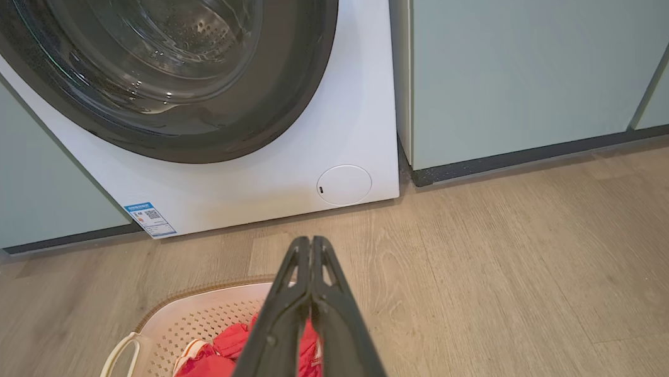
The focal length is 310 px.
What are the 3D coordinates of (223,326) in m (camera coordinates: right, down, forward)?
(-0.184, 0.230, 0.497)

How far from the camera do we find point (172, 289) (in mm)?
644

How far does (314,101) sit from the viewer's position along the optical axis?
0.51 m

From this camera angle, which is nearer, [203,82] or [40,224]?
[203,82]

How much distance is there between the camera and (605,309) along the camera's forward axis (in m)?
0.48

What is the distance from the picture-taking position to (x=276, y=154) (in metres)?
0.58

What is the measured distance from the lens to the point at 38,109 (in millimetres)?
472

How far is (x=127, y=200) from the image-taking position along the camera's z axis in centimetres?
63.2

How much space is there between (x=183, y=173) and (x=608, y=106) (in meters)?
0.81

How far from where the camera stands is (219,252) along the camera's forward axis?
69.6 cm

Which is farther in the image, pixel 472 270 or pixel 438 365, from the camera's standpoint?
pixel 472 270

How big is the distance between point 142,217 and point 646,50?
101.3 centimetres

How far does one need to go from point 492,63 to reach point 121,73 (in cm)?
59.5

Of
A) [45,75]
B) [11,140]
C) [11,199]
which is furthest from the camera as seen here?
[11,199]

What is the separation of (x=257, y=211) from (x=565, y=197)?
24.85 inches

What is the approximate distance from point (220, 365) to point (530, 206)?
63.7 centimetres

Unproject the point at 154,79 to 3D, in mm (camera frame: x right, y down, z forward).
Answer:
(-292, -177, 478)

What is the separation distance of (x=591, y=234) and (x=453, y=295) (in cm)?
27.7

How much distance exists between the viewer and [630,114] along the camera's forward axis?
24.44 inches

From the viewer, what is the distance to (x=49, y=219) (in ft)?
2.19

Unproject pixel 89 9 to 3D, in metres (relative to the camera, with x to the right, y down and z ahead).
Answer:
(-0.348, -0.256, 0.404)

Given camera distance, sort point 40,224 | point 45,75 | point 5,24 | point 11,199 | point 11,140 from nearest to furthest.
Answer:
point 5,24 < point 45,75 < point 11,140 < point 11,199 < point 40,224
